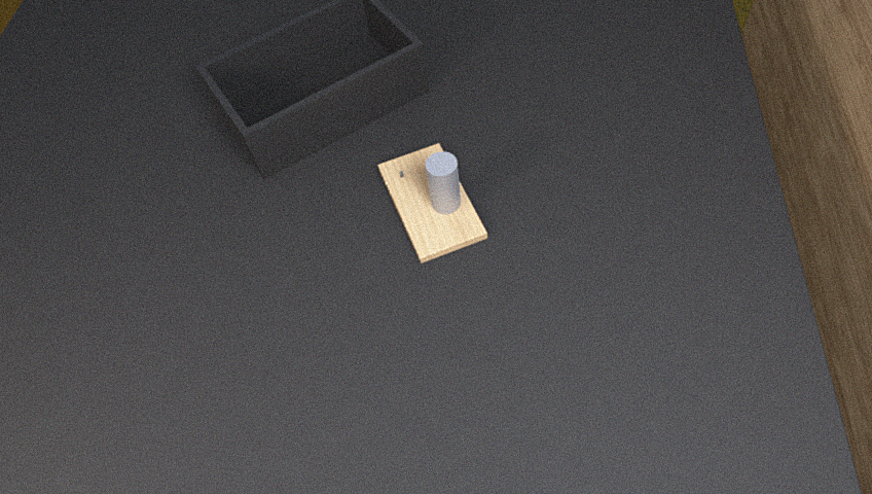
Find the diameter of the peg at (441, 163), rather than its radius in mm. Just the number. 33
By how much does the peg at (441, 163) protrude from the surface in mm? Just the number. 66
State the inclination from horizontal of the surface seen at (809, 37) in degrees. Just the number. 90
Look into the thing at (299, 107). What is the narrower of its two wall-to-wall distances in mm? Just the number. 126
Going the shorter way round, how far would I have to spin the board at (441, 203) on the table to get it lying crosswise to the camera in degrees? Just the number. 69
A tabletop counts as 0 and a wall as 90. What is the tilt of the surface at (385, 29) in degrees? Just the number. 90
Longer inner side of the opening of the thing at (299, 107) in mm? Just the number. 220
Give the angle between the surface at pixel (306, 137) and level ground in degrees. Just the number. 90
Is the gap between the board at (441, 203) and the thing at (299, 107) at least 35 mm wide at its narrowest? yes
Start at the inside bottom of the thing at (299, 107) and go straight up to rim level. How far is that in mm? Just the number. 68
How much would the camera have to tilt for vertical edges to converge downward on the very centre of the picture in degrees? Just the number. 34
